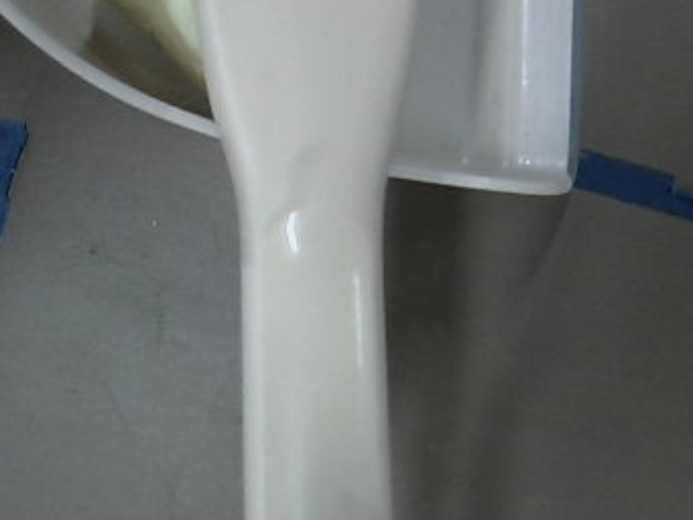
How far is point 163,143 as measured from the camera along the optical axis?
10.52 inches

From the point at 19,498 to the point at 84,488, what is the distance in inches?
0.78

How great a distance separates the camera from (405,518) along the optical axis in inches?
10.66

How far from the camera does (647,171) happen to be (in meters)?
0.271

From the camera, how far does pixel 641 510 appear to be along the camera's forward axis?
0.895 ft

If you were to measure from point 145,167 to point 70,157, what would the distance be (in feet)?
0.072

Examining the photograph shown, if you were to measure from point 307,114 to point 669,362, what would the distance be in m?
0.161

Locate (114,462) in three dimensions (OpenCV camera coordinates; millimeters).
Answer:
(-67, 59, 268)

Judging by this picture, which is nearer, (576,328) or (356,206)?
(356,206)

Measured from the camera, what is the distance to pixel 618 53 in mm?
270

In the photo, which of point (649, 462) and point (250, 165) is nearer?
point (250, 165)

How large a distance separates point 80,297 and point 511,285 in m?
0.123

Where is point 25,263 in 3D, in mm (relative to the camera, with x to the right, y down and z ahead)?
(-93, 1, 267)

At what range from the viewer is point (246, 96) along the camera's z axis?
0.154 meters

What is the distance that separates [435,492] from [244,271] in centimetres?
14.1

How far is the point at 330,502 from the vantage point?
0.473 feet

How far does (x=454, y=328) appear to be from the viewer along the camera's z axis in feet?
0.888

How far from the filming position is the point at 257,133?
15.3 centimetres

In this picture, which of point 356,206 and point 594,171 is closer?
point 356,206

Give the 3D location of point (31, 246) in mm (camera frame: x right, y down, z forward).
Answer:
(-91, -4, 266)

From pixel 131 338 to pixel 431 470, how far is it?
0.308 ft
